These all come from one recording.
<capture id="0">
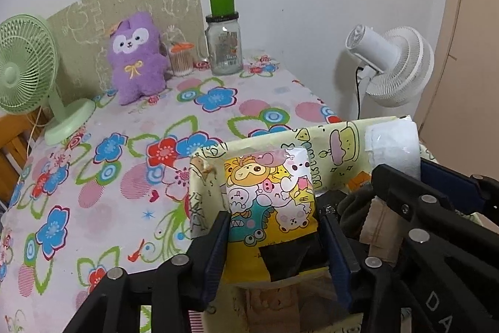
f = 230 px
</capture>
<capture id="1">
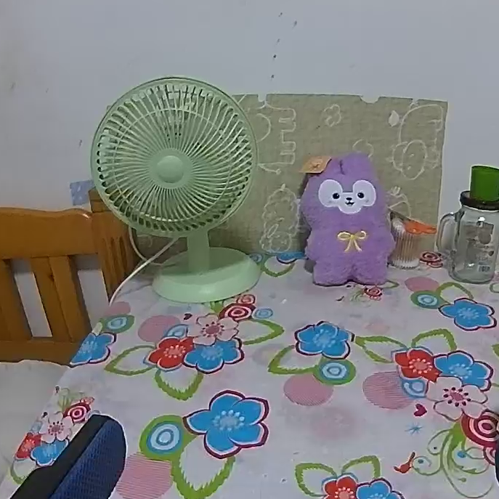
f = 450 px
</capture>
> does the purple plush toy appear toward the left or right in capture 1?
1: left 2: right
2: right
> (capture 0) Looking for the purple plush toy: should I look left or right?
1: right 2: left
2: left
